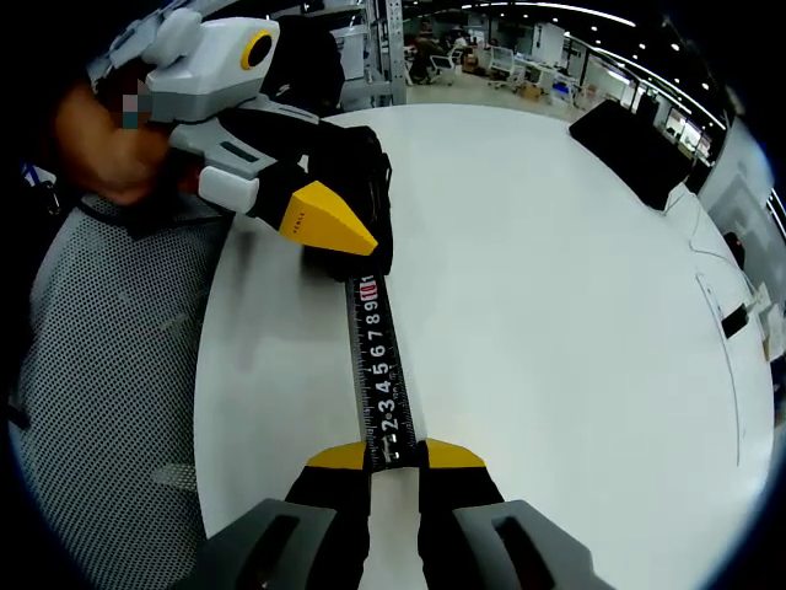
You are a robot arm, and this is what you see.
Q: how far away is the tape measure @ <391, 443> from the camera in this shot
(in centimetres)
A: 10.5 cm
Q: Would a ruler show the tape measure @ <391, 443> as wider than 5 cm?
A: no
